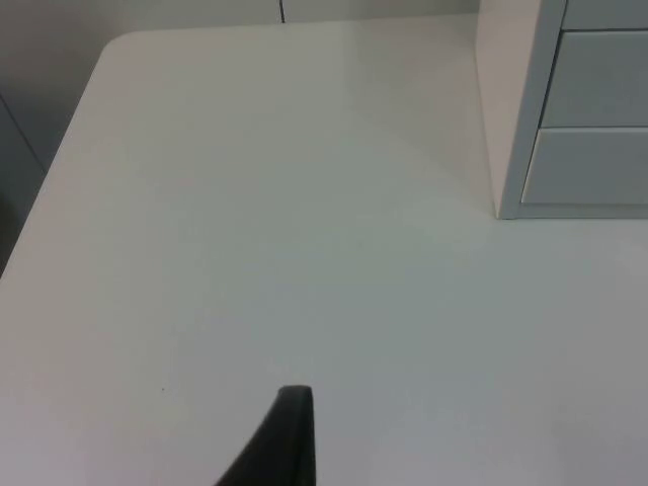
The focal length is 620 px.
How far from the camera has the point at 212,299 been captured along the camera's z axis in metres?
0.483

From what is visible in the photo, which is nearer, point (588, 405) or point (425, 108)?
point (588, 405)

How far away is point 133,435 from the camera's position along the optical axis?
41.4cm

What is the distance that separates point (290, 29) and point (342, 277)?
375 mm

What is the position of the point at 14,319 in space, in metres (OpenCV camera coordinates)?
(-0.241, 0.050, 0.483)

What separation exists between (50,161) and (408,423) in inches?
27.88

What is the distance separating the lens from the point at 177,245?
1.712ft

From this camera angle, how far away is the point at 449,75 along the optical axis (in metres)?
0.653

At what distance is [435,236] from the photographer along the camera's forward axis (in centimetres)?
51.1

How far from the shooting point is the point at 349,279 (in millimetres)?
487

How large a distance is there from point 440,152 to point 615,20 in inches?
8.40

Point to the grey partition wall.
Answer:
(182, 11)

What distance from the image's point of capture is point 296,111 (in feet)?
2.065

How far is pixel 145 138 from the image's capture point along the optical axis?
61.7 cm

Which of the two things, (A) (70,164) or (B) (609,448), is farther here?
(A) (70,164)

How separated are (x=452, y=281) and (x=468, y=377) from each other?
0.082m

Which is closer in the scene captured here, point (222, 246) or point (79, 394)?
point (79, 394)

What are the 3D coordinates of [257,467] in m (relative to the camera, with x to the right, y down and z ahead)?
(-0.010, 0.030, 0.088)
